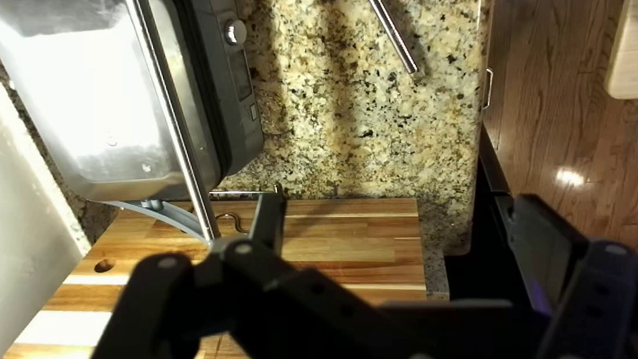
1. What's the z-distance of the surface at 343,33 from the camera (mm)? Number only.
574
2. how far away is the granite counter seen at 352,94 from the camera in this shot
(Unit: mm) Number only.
621
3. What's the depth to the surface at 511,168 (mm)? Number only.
1798
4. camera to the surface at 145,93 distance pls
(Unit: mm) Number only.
484
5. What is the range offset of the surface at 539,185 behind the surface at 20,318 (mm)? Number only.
1214
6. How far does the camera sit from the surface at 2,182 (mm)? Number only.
593
